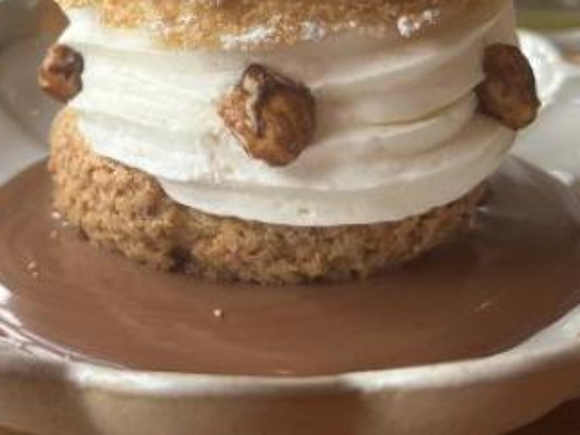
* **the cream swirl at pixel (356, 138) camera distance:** 304 mm
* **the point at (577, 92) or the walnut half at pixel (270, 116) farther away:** The point at (577, 92)
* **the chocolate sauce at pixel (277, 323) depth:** 287 mm
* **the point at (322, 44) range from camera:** 301 mm
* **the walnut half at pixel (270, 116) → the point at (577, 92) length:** 130 mm
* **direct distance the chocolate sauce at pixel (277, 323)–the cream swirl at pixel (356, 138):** 40 mm
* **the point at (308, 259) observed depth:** 304 mm
